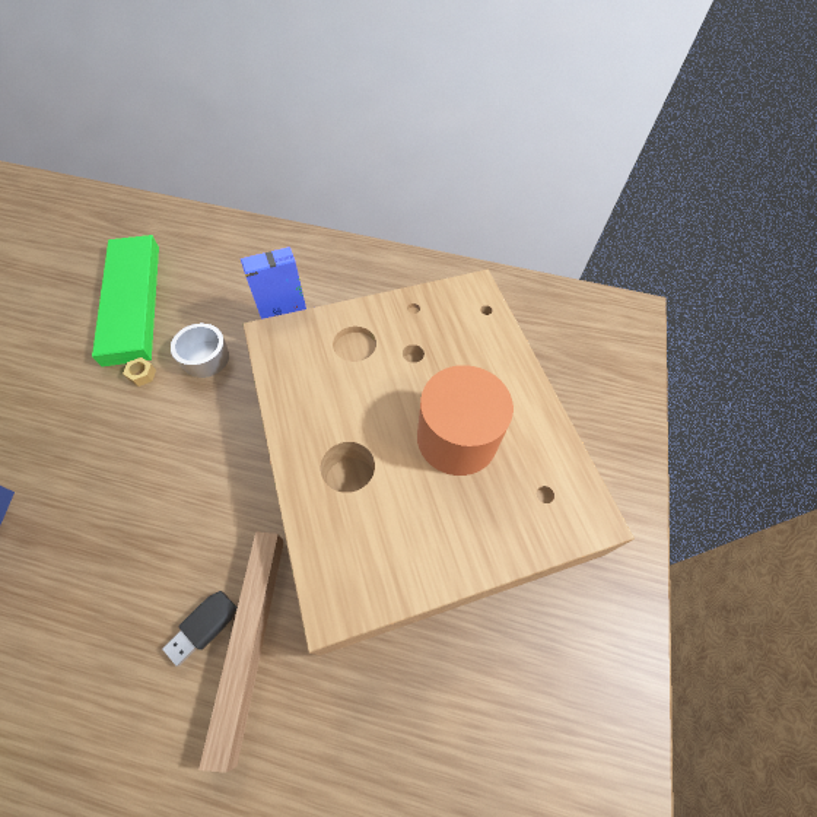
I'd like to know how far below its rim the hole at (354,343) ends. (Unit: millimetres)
6

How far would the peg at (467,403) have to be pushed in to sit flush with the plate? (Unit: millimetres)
39

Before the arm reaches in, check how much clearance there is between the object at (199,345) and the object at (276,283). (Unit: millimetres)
28

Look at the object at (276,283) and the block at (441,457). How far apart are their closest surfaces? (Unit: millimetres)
7

